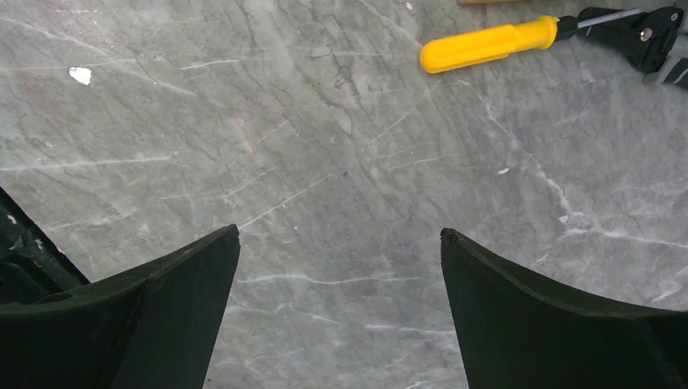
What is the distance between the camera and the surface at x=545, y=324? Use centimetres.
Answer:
Maybe 6.8 cm.
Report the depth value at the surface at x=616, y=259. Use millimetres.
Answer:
It's roughly 304 mm from the lens.
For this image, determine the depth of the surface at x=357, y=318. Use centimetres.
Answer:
27.0 cm.
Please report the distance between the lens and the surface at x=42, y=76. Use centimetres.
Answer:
Maybe 17.9 cm.
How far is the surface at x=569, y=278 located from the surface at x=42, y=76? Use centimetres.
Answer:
About 39.1 cm apart.
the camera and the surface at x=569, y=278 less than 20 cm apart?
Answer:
No.
